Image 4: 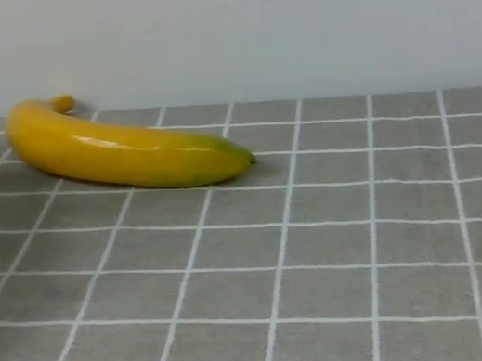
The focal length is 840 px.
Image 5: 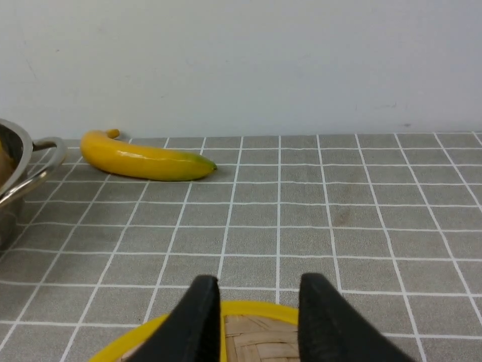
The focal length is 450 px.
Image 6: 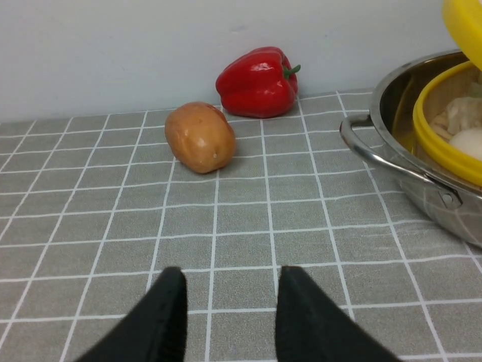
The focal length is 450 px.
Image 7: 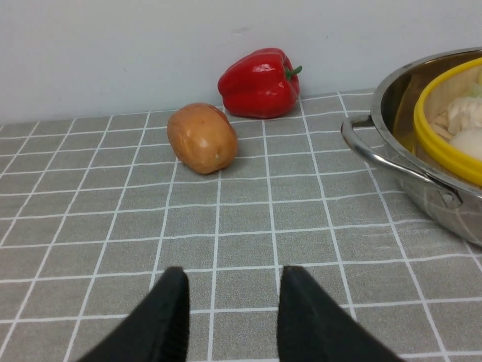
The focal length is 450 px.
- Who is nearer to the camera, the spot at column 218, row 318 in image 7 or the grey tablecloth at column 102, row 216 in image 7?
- The spot at column 218, row 318 in image 7.
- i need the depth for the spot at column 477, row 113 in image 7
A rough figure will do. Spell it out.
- Fifteen inches.
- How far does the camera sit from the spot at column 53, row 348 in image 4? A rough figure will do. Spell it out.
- Sixteen inches.
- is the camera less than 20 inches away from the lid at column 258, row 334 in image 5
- Yes.
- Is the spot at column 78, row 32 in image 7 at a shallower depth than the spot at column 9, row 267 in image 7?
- No.
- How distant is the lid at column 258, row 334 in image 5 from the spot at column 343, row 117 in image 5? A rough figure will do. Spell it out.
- Fourteen inches.
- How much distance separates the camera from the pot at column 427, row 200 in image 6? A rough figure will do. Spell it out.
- Thirteen inches.
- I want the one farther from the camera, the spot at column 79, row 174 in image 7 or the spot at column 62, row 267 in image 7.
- The spot at column 79, row 174 in image 7.
